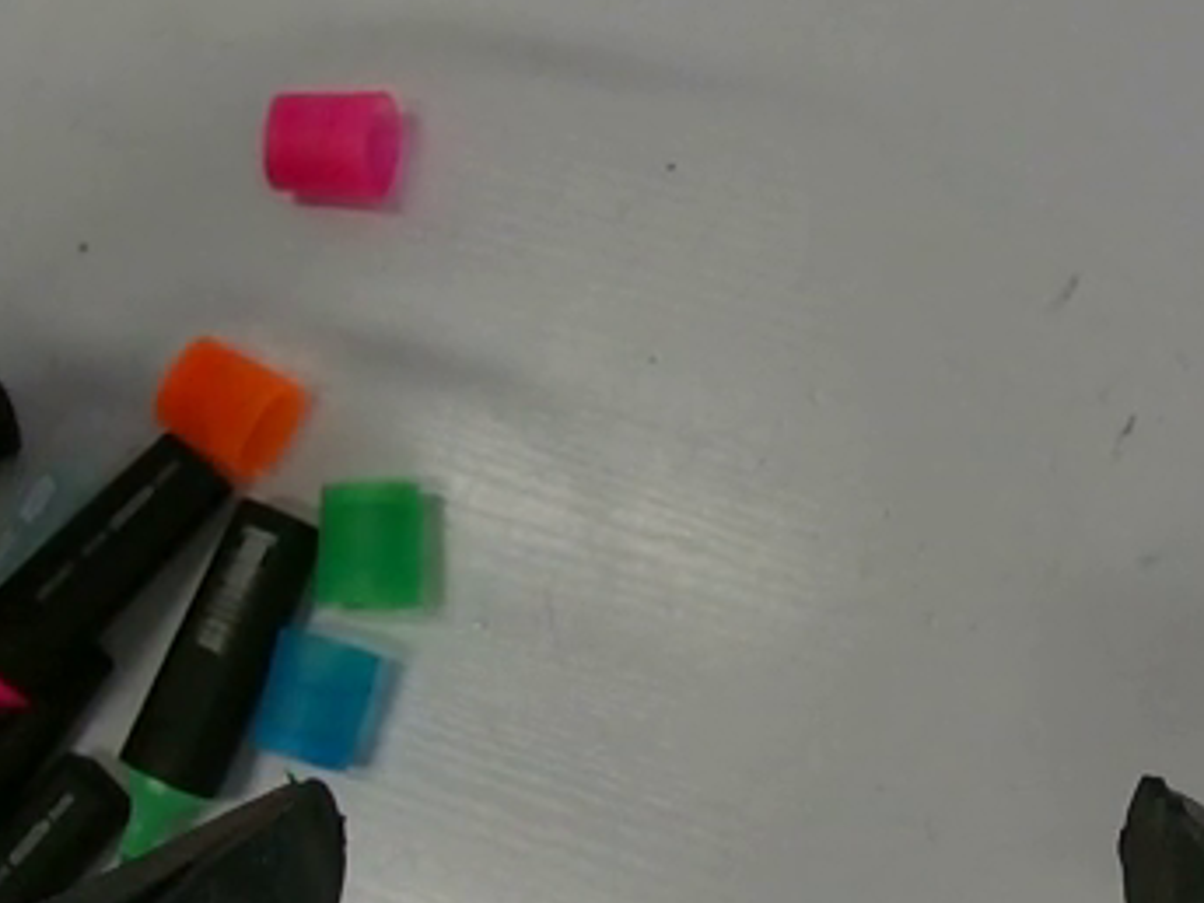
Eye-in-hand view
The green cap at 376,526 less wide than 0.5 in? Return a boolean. false
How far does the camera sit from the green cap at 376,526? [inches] 13.4
